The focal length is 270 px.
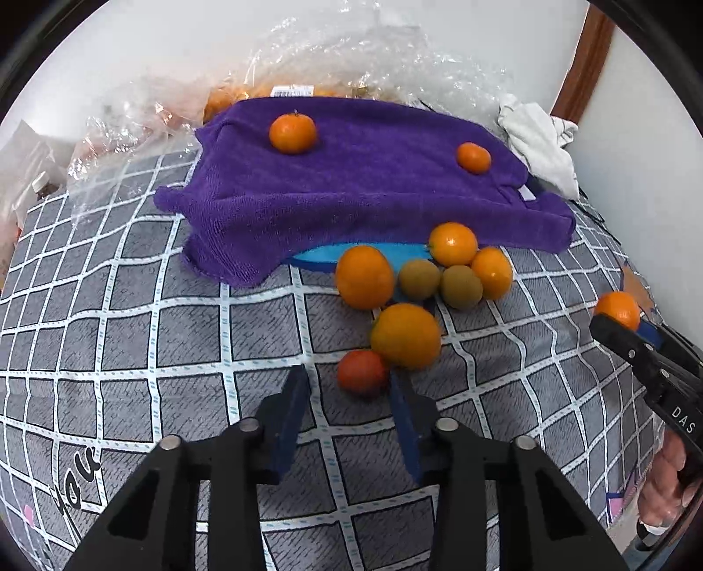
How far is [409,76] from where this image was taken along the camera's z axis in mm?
297

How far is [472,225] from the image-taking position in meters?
0.176

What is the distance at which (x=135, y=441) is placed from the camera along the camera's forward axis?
0.293ft

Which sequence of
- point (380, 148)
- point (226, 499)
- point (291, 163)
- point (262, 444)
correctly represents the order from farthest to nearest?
point (380, 148), point (291, 163), point (262, 444), point (226, 499)

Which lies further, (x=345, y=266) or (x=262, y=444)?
(x=345, y=266)

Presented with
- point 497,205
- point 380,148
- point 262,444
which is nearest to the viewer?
point 262,444

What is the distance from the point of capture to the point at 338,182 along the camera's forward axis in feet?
0.652

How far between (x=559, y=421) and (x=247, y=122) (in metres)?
0.346

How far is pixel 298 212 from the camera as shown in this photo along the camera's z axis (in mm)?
135

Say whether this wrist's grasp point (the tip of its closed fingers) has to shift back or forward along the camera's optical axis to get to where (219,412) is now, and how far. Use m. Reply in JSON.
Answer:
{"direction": "back", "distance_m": 0.023}

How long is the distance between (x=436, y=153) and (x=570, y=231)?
175 mm

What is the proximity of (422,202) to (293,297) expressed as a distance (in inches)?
3.77

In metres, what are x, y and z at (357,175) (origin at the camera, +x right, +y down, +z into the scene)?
(0.009, -0.110, 0.211)

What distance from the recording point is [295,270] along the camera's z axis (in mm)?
154

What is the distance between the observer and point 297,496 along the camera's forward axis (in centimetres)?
9.2

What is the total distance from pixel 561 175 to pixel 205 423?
477 millimetres

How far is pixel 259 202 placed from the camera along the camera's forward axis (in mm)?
125

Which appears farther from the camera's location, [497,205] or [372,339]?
[497,205]

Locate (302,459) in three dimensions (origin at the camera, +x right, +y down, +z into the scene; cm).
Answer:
(-2.0, 6.7, 10.2)

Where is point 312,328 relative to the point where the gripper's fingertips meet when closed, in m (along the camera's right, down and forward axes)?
(-0.018, -0.023, 0.007)

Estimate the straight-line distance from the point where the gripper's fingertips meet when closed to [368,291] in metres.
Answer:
0.043

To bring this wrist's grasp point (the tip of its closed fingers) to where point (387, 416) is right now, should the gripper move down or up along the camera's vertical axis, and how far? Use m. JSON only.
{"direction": "down", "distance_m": 0.018}

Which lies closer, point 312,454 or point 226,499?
point 226,499

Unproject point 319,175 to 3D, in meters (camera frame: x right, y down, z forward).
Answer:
(-0.022, -0.105, 0.200)

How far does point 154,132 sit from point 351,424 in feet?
1.062

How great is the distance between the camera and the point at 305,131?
7.80 inches

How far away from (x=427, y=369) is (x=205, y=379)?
111 mm
